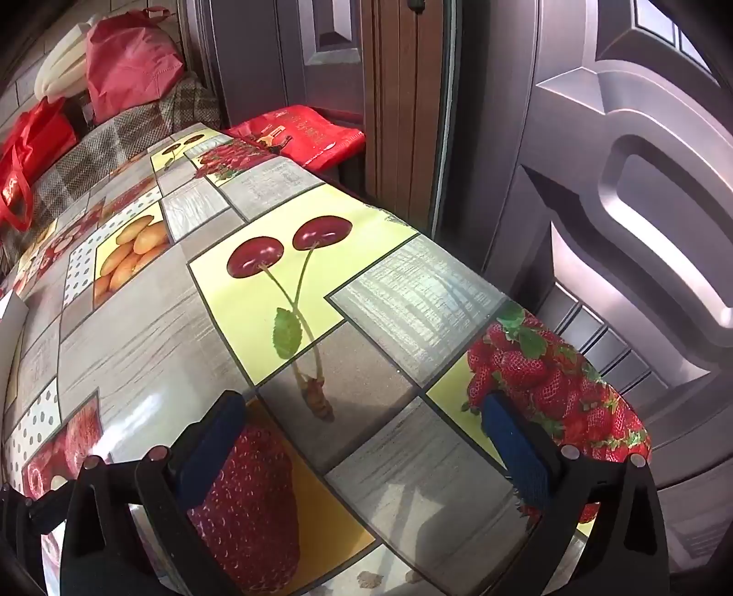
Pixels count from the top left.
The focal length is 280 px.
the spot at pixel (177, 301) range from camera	14.0 cm.
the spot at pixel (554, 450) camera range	6.1 cm.
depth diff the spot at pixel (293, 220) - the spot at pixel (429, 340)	5.0 cm.
